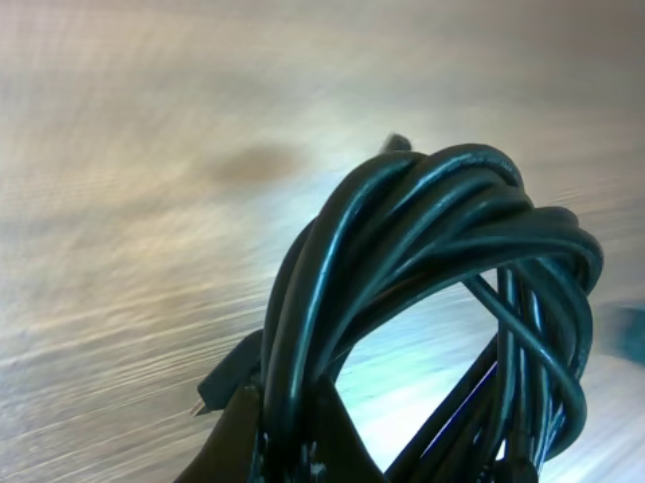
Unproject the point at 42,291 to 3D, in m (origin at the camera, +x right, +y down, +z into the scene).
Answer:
(-0.118, 0.021, 0.174)

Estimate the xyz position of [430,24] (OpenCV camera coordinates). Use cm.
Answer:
(7.3, -14.7, 30.1)

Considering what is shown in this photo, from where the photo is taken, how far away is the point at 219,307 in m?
0.217

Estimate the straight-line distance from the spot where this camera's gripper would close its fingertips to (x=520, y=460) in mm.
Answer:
80

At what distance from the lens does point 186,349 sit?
208mm

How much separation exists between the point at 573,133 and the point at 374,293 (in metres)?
0.386

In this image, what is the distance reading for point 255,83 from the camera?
0.751 ft

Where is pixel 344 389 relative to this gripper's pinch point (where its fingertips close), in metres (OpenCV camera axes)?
(0.021, 0.055, 0.166)

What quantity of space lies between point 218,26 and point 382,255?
0.184 meters

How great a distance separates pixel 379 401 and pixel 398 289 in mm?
204

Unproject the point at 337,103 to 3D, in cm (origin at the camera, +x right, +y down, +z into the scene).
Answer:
(0.9, -8.1, 25.8)

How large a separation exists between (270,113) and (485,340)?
0.750 ft

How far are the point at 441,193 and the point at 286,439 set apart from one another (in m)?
0.058

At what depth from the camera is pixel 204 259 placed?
213 millimetres

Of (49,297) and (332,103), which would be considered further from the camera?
(332,103)

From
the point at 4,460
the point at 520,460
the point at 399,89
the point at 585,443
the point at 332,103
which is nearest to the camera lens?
the point at 520,460

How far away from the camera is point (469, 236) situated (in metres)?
0.099

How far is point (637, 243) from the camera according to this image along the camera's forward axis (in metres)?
0.463

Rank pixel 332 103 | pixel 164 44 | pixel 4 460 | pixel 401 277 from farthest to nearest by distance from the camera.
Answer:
pixel 332 103, pixel 164 44, pixel 4 460, pixel 401 277

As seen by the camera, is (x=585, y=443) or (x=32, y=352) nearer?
(x=32, y=352)

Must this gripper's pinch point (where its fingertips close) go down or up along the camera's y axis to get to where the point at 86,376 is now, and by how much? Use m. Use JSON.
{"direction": "down", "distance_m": 0.026}

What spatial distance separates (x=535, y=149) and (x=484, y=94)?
0.072 meters

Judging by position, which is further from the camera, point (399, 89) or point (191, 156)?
point (399, 89)

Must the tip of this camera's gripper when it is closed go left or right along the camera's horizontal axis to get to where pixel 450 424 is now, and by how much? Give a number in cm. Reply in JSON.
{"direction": "right", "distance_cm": 4.9}

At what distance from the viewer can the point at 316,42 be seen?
250 mm

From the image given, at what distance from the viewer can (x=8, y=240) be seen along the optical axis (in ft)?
0.548

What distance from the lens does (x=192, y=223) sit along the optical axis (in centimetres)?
21.0
